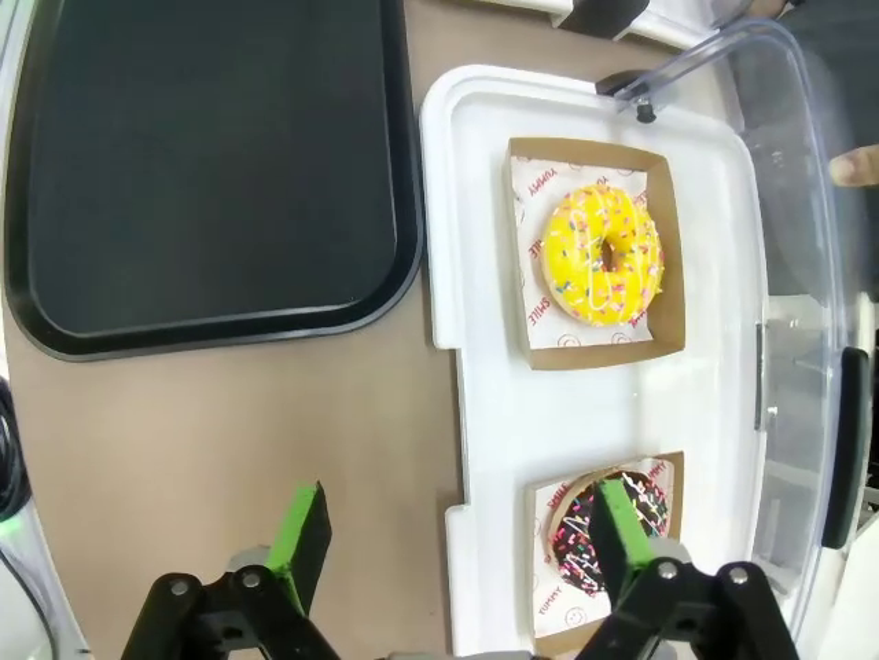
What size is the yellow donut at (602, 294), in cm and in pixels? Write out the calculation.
Physical size ≈ 9.0 cm
Edges: (602, 184), (602, 325)
Apparent size = 325 - 184 = 141 px
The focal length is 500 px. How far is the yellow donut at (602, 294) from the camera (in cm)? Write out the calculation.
Distance = focal length · physical size / apparent size = 500 · 9.0 / 141 = 31.9 cm
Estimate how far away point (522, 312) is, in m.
0.296
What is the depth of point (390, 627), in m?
0.306
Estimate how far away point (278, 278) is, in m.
0.278
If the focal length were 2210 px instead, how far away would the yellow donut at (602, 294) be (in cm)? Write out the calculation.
Distance = focal length · physical size / apparent size = 2210 · 9.0 / 141 = 141.1 cm
